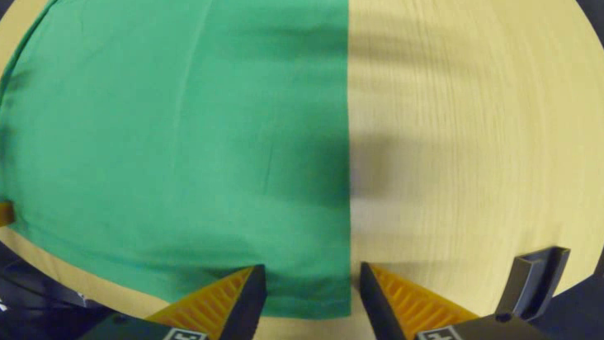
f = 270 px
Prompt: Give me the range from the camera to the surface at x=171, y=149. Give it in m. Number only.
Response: 0.131

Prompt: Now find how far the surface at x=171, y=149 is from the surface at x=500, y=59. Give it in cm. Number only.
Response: 22.3

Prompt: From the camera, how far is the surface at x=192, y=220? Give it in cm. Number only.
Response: 12.9

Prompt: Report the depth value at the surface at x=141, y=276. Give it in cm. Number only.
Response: 13.2

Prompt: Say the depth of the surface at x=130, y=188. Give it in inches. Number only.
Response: 5.1

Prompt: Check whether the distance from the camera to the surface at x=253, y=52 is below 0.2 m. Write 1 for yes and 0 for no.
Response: 1

